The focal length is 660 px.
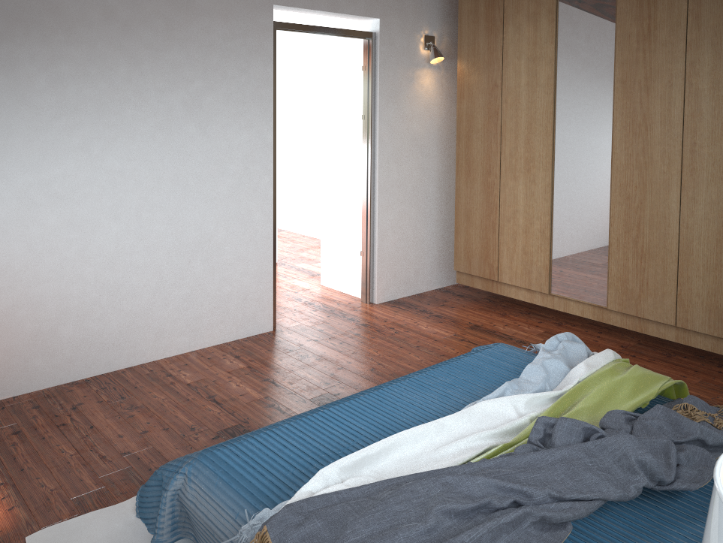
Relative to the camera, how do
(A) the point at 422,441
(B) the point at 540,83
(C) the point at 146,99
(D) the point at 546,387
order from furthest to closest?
(B) the point at 540,83
(C) the point at 146,99
(D) the point at 546,387
(A) the point at 422,441

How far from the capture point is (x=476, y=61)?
15.7ft

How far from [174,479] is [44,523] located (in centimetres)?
58

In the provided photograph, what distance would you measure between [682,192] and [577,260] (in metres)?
0.86

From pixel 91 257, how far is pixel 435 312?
2.46 m

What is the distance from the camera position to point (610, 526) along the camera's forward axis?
2070 mm

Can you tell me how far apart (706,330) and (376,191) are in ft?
7.79

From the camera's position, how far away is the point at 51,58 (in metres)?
3.31

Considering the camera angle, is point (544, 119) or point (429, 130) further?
point (429, 130)

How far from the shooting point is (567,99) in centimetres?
428

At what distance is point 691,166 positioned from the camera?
375 cm

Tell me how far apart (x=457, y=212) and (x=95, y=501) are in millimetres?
3305

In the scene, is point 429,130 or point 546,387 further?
point 429,130

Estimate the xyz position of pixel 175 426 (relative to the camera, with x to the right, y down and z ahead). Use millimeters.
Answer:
(-881, 714, 3307)

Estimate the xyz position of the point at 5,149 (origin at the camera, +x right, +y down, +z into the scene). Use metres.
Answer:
(-1.80, -0.62, 3.28)

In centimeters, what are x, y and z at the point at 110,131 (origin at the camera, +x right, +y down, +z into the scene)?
(-140, -78, 360)

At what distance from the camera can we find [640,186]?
401 centimetres

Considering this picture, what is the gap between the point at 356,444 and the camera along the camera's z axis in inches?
99.0

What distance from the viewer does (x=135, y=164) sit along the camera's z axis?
373 centimetres

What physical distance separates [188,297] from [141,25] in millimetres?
1648

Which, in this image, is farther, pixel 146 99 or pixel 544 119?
pixel 544 119

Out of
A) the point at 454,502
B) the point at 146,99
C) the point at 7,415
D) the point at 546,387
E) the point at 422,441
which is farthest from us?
the point at 146,99

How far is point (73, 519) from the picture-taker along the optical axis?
8.54 ft
